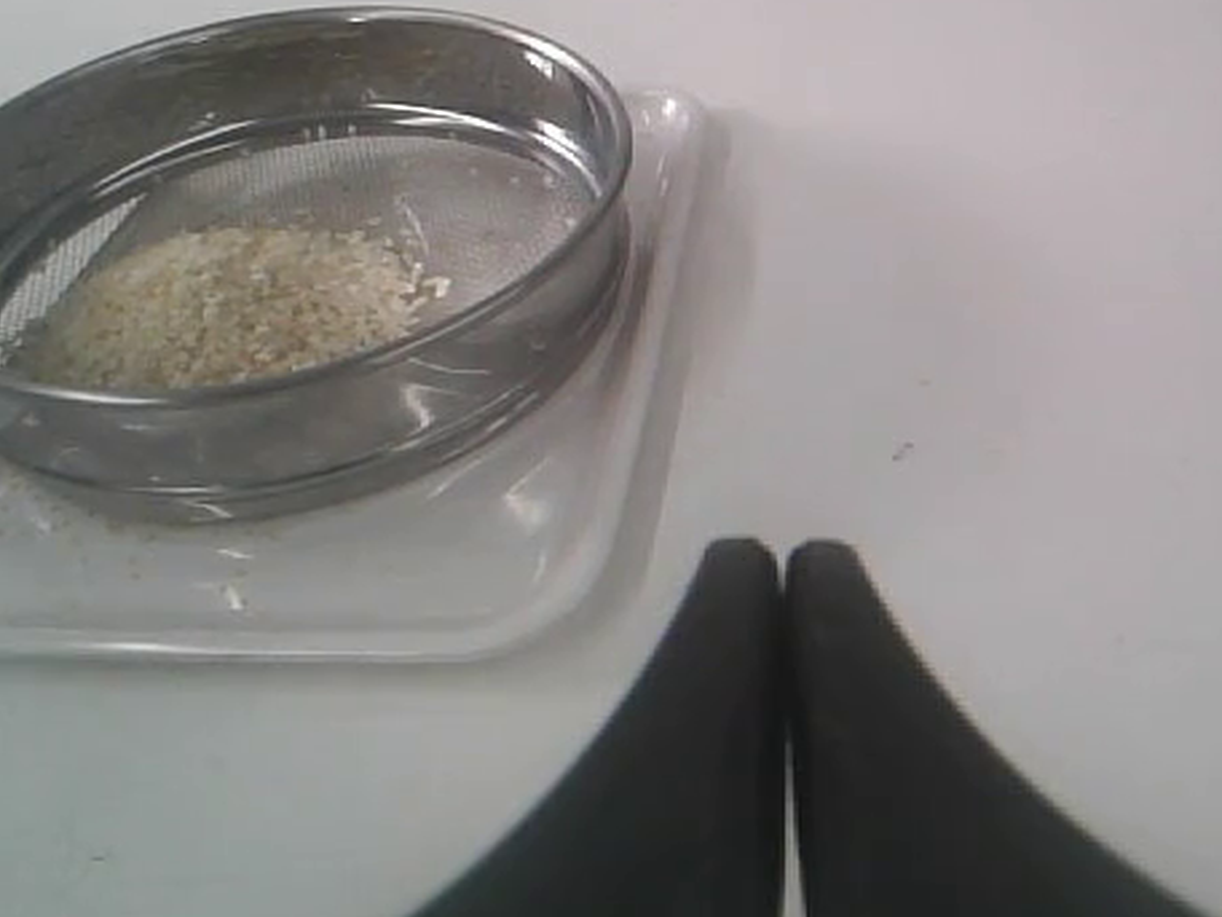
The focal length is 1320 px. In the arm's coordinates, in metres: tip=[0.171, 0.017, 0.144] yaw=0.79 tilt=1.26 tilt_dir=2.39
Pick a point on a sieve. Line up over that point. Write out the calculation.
Sieve: pixel (309, 33)
Spot straight below the gripper: below the image
Gap right in the image ≈ -0.165 m
Gap up in the image ≈ 0.340 m
Image right, in the arm's axes = (cos(yaw), sin(yaw)) = (cos(0.79), sin(0.79)) = (0.704, 0.710)
Image up, in the arm's axes = (-sin(yaw), cos(yaw)) = (-0.710, 0.704)
Move = gap right × image right + gap up × image up = -0.165 × (0.704, 0.710) + 0.340 × (-0.710, 0.704) = (-0.358, 0.122) m
Target = tip + move = (0.171, 0.017) + (-0.358, 0.122) = (-0.187, 0.139) m
Distance to move = √((-0.358)² + 0.122²) = 0.378 m
Already lined up (within 0.02 m)? 0.378 ≥ 0.02, so no
